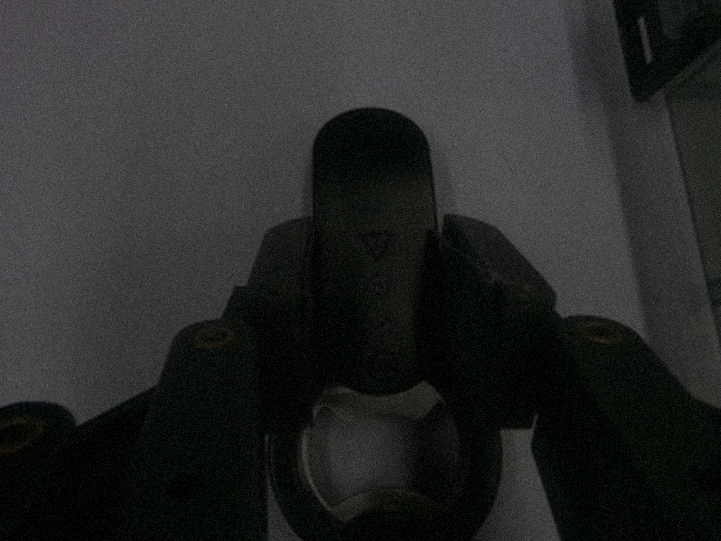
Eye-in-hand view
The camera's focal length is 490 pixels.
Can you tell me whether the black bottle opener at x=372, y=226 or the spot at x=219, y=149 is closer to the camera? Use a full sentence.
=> Of the black bottle opener at x=372, y=226 and the spot at x=219, y=149, nearest the camera position is the black bottle opener at x=372, y=226.
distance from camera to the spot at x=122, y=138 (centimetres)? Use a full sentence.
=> The spot at x=122, y=138 lies at roughly 12 centimetres from the camera.
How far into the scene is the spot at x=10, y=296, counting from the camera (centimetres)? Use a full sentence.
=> The camera sees the spot at x=10, y=296 at a depth of 11 centimetres.
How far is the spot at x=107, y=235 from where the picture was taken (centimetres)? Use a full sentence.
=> The spot at x=107, y=235 appears at a camera distance of 11 centimetres.
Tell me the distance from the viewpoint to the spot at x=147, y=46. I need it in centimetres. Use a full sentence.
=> From the lens, the spot at x=147, y=46 is about 12 centimetres away.
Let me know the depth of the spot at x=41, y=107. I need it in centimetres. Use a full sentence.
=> The range from the camera to the spot at x=41, y=107 is 12 centimetres.
